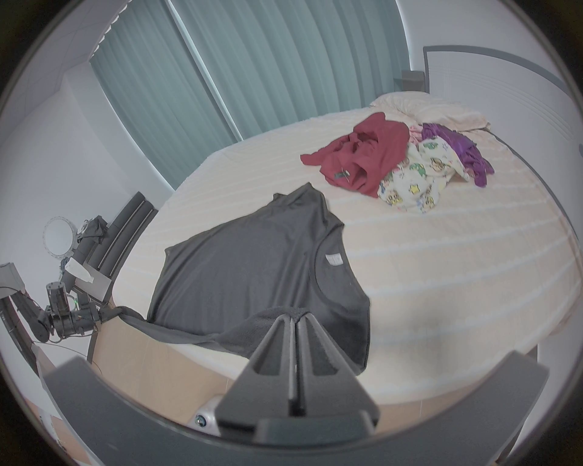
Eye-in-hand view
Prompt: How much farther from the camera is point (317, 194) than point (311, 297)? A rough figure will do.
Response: From the camera, point (317, 194) is more distant than point (311, 297) by 12 cm.

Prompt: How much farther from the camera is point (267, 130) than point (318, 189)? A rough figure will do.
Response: From the camera, point (267, 130) is more distant than point (318, 189) by 102 cm.

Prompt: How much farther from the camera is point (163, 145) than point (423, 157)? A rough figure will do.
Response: From the camera, point (163, 145) is more distant than point (423, 157) by 134 cm.

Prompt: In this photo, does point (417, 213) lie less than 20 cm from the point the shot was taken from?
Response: Nope

